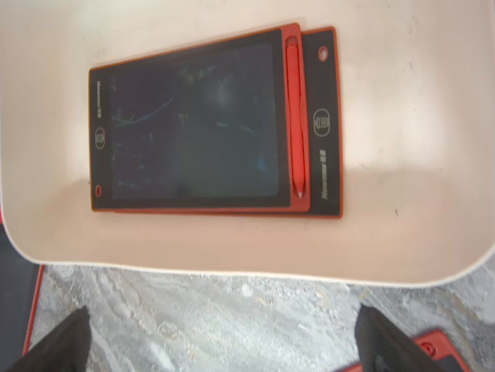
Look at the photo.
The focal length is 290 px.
Measure how far the red tablet seen at (199, 115) is from the gripper's fingertips. [centimeters] Leave out the unit.
19.4
